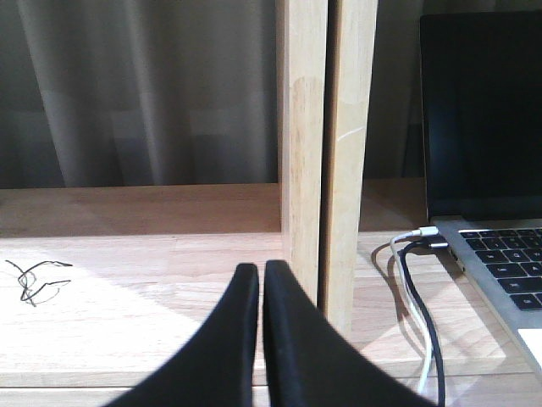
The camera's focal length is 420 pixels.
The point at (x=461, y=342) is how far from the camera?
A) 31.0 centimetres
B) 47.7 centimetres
A)
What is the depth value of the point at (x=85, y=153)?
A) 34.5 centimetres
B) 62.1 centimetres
B)
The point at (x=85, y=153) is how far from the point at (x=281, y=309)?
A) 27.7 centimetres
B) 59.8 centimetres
B)
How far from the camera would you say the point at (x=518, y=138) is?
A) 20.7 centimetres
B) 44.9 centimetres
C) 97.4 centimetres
B)
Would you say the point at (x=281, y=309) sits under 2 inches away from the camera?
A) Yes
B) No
B)
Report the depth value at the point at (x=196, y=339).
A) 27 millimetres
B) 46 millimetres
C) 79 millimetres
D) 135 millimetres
C)
